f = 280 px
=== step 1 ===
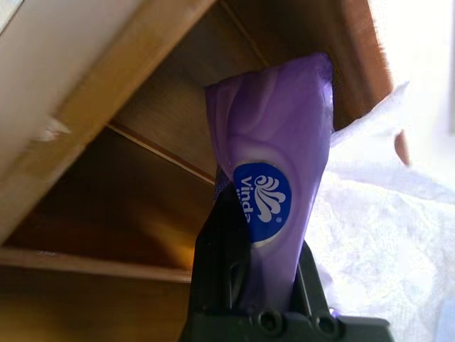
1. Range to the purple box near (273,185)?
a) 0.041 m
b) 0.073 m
b
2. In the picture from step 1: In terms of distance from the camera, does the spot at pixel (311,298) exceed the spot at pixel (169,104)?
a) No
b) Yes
a
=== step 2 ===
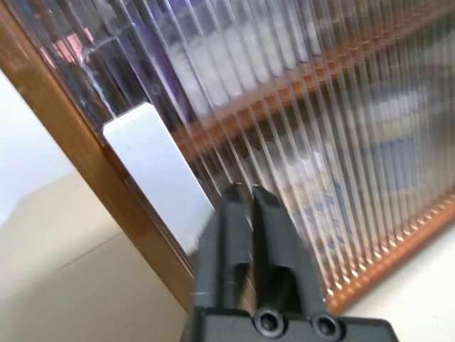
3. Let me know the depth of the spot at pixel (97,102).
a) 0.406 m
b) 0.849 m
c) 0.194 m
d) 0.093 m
d
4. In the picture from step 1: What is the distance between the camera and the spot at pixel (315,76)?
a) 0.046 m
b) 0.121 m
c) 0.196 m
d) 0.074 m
d
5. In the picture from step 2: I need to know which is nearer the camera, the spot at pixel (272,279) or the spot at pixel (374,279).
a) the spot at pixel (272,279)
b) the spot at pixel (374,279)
a
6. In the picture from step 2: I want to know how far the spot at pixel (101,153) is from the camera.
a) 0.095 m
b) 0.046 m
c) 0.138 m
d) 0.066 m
a
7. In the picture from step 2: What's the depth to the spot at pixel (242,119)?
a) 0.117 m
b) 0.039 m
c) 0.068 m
a
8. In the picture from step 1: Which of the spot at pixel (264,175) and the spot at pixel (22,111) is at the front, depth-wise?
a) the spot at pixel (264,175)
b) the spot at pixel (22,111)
a
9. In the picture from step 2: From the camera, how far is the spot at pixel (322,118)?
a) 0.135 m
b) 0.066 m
a
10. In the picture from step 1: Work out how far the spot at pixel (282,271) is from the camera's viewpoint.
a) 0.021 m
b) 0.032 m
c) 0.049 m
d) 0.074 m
d
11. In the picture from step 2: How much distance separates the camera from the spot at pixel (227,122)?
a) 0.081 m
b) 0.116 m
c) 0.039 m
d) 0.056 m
b
